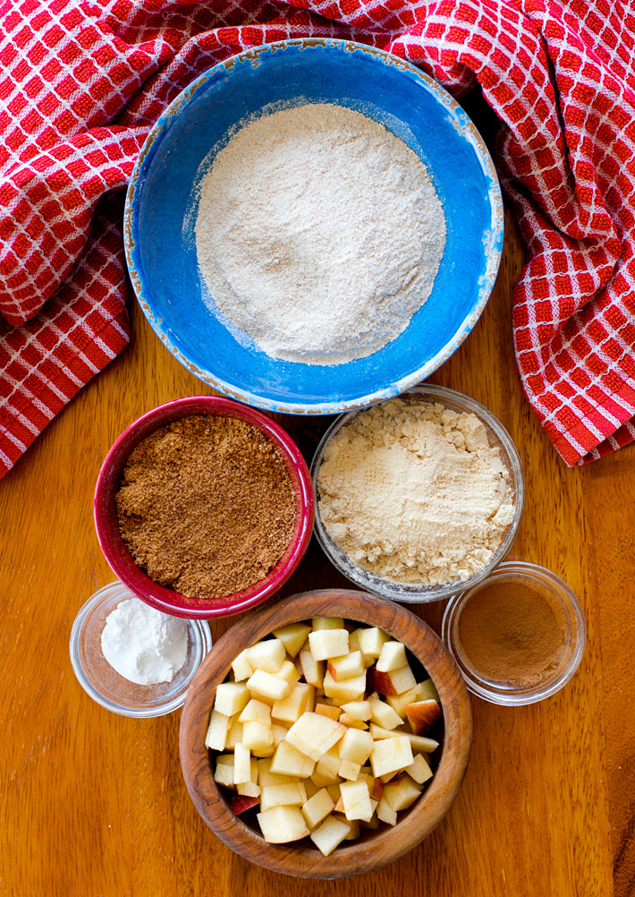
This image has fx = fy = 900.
How wide does the red ceramic bowl seen at (125, 557) measure?
(A) 23 cm (B) 12 cm (C) 16 cm (D) 8 cm

(B) 12 cm

How wide does the small glass bowl with cinnamon seen at (516, 635) measure?
(A) 23 cm (B) 13 cm (C) 8 cm (D) 4 cm

(C) 8 cm

How wide does the wooden bowl seen at (370, 841) measure?
(A) 15 cm (B) 30 cm (C) 8 cm

(A) 15 cm

How wide does the blue ceramic bowl seen at (179, 199) measure?
(A) 11 cm (B) 20 cm

(B) 20 cm

What's the distance to the blue ceramic bowl seen at (179, 199) from the camera position?
(A) 70 cm (B) 48 cm

(B) 48 cm

